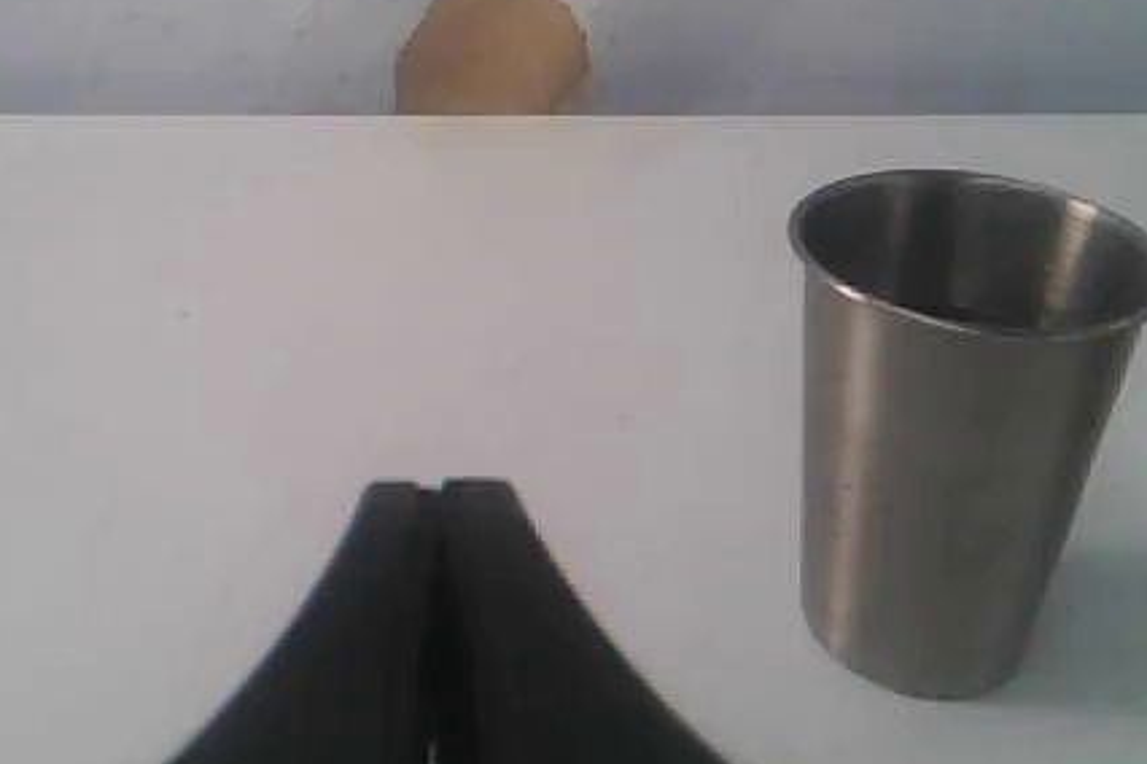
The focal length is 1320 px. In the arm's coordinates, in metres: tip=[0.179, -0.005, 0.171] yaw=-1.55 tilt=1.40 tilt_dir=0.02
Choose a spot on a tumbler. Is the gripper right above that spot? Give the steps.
Tumbler: pixel (967, 423)
Going straight down, the gripper lands: below the picture
Gap right in the picture ~ 0.126 m
Gap up in the picture ~ 0.154 m
Picture right, in the arm's axes = (cos(yaw), sin(yaw)) = (cos(-1.55), sin(-1.55)) = (0.021, -1.000)
Picture up, in the arm's axes = (-sin(yaw), cos(yaw)) = (1.000, 0.021)
Move = gap right * picture right + gap up * picture up = 0.126 * (0.021, -1.000) + 0.154 * (1.000, 0.021) = (0.157, -0.123) m
Goal = tip + move = (0.179, -0.005) + (0.157, -0.123) = (0.336, -0.128) m
Distance to move = sqrt(0.157**2 + (-0.123)**2) = 0.199 m
Lined up (within 0.02 m)? 0.199 >= 0.02, so no
